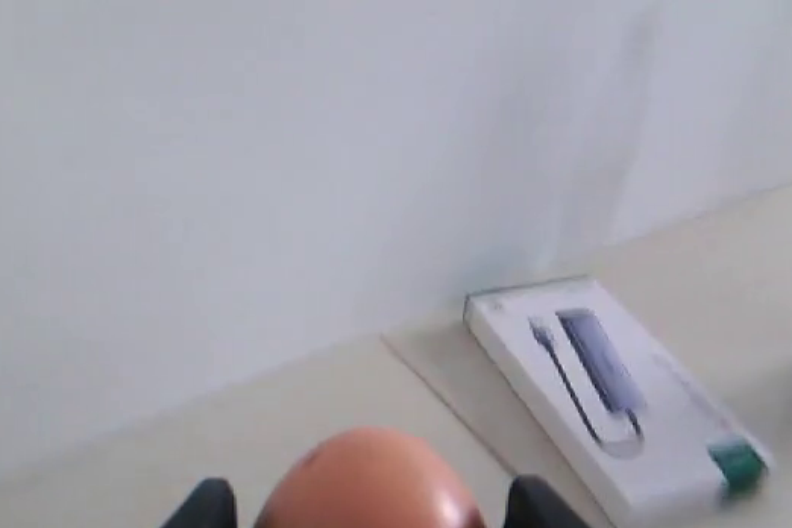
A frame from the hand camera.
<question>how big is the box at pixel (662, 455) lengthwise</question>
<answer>229 mm.</answer>
